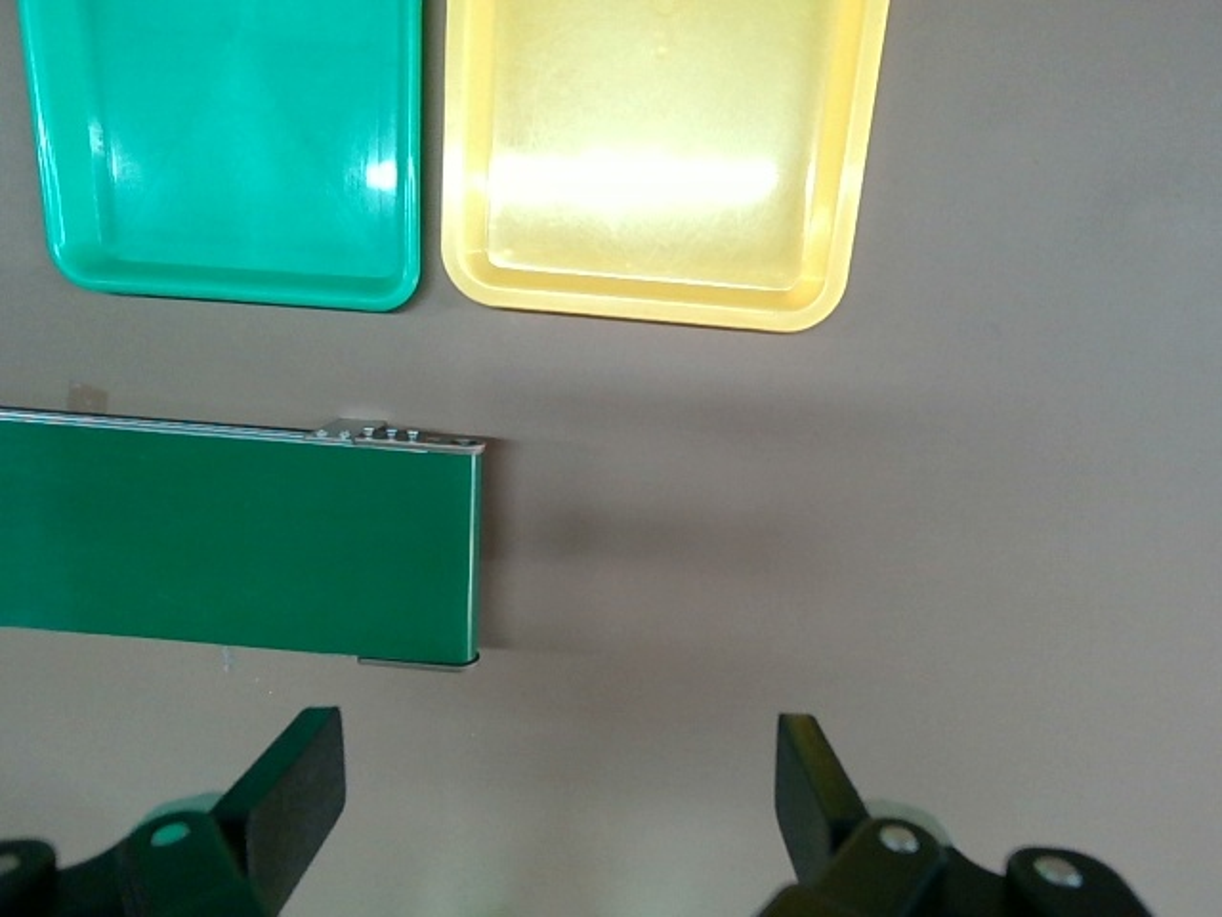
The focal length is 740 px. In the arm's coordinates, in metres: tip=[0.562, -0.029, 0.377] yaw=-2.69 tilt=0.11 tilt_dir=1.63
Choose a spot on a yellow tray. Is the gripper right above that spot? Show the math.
Yellow tray: at (655, 157)
Where the gripper would land: (617, 431)
Error right in the picture ≈ 0.028 m
Error up in the picture ≈ 0.185 m
Picture right, in the arm's axes = (cos(yaw), sin(yaw)) = (cos(-2.69), sin(-2.69)) = (-0.900, -0.436)
Picture up, in the arm's axes = (-sin(yaw), cos(yaw)) = (0.436, -0.900)
Move = error right · picture right + error up · picture up = 0.028 · (-0.900, -0.436) + 0.185 · (0.436, -0.900) = (0.055, -0.179) m
New position = tip + move = (0.562, -0.029) + (0.055, -0.179) = (0.617, -0.208) m
Length of the move = √(0.055² + (-0.179)²) = 0.187 m
Lined up (within 0.02 m)? 0.187 ≥ 0.02, so no
